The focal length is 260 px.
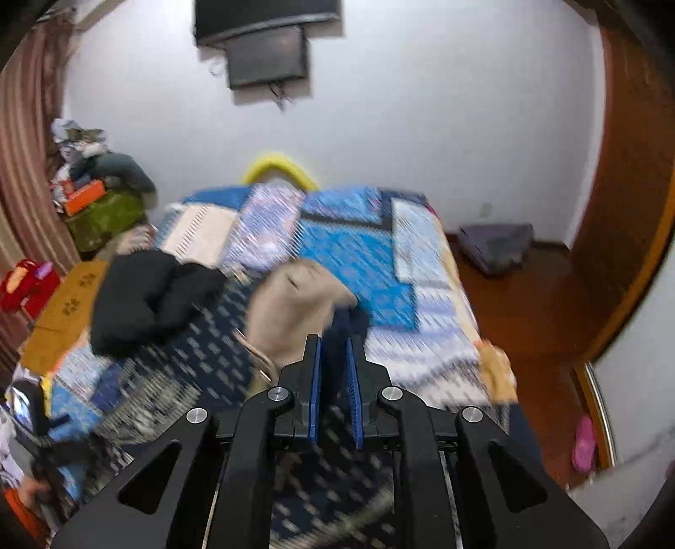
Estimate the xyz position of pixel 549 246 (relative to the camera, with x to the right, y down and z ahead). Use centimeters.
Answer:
(169.2, -25.5, 147.5)

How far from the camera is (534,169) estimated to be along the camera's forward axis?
1140 millimetres

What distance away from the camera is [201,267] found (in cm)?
51.1

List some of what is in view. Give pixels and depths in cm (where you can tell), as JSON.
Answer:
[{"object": "wooden floor", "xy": [527, 304], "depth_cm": 114.6}, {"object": "black garment", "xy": [148, 296], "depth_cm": 34.1}, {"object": "screen", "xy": [266, 55]}]

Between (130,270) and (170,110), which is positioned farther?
(170,110)

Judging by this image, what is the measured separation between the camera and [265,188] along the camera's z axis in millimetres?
727

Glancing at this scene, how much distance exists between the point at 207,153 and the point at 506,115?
5.653 ft

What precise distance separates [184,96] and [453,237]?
184.9 cm

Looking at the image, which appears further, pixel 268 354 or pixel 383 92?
pixel 383 92

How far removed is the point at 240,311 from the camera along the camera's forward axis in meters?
0.375

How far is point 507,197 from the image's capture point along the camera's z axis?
1303 millimetres

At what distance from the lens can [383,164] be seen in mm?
1283

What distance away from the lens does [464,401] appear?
26.1 centimetres

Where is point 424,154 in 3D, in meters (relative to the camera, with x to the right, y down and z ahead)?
(0.504, -0.668, 1.222)

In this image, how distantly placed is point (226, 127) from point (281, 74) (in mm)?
432

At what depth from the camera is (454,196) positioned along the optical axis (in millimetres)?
1359

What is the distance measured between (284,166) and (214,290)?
1083mm

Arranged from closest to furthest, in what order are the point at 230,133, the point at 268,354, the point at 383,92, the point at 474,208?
the point at 268,354, the point at 383,92, the point at 230,133, the point at 474,208
